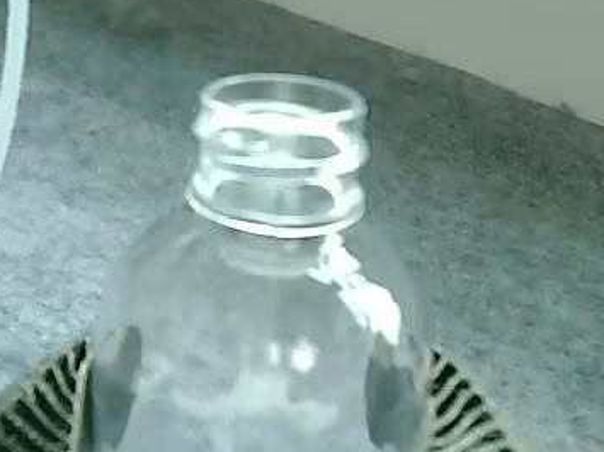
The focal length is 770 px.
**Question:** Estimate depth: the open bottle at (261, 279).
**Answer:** The depth of the open bottle at (261, 279) is 9.8 cm.

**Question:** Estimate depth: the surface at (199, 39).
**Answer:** The depth of the surface at (199, 39) is 43.4 cm.

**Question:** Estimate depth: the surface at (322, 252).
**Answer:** The depth of the surface at (322, 252) is 10.0 cm.

